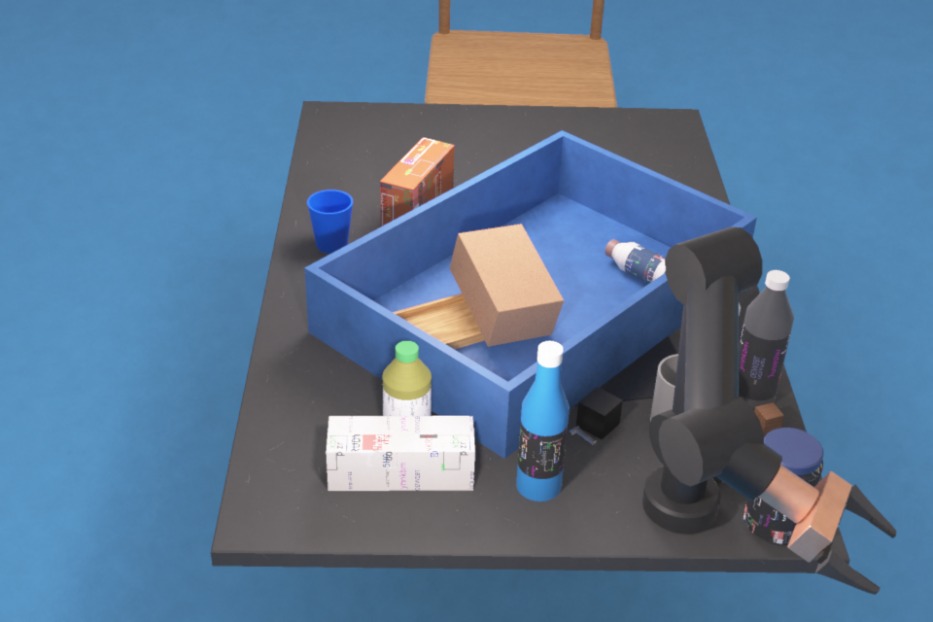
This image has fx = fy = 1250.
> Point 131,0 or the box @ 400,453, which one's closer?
box @ 400,453
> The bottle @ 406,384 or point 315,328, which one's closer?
bottle @ 406,384
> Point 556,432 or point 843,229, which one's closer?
point 556,432
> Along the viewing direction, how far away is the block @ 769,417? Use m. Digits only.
1.75
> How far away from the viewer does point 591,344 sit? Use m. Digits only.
1.75
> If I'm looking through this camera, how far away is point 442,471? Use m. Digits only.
1.63
